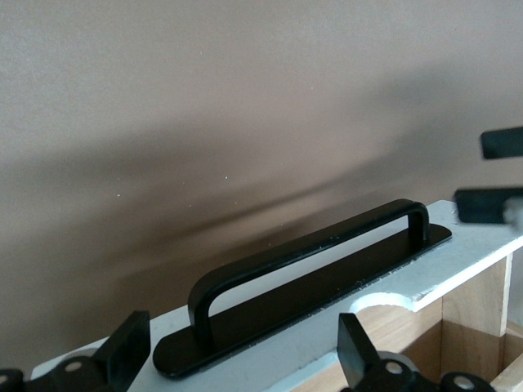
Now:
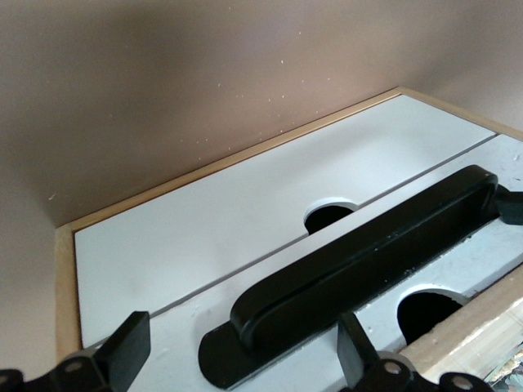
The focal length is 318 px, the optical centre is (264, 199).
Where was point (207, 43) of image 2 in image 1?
[216, 238]
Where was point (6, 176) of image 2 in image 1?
[59, 340]
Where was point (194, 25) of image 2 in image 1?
[207, 228]
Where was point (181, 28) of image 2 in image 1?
[199, 230]
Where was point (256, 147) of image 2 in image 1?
hidden
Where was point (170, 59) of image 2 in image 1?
[190, 250]
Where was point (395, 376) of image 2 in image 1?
on the gripper
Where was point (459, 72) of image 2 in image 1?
hidden
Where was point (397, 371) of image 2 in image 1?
on the gripper
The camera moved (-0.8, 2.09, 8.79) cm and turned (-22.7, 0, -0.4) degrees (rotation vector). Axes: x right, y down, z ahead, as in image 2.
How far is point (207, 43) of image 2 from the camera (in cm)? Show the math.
Same point in image 1: (216, 238)
Lens distortion: small
Without the rotation = (216, 238) rotated by (22.7, 0, 0.4) degrees = (215, 109)
Parallax in y = 109 − 43 = 66 px
Pixels from centre = 109 − 199 = -90 px
Depth = (focal length × move down − pixels from centre × move ahead) ÷ parallax = (318 × 2.09 − (-90) × 8.79) ÷ 66 = (664.62 − (-791.1)) ÷ 66 = 1455.72 ÷ 66 = 22.1 cm
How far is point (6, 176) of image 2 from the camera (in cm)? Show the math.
Same point in image 1: (59, 340)
Lens distortion: small
Without the rotation = (59, 340) rotated by (22.7, 0, 0.4) degrees = (76, 204)
Parallax in x = 76 − 6 = 70 px
Pixels from centre = 76 − 264 = -188 px
Depth = (focal length × move right − pixels from centre × move ahead) ÷ parallax = (318 × (-0.8) − (-188) × 8.79) ÷ 70 = (-254.4 − (-1652.52)) ÷ 70 = 1398.12 ÷ 70 = 20.0 cm
